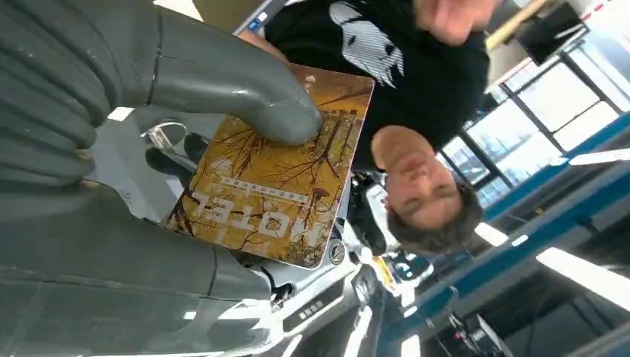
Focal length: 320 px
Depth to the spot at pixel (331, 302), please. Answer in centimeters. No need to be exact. 645 cm
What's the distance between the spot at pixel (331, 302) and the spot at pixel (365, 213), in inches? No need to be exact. 199 in
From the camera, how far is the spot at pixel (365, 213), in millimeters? 1910 mm
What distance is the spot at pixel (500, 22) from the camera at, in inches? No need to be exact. 87 in
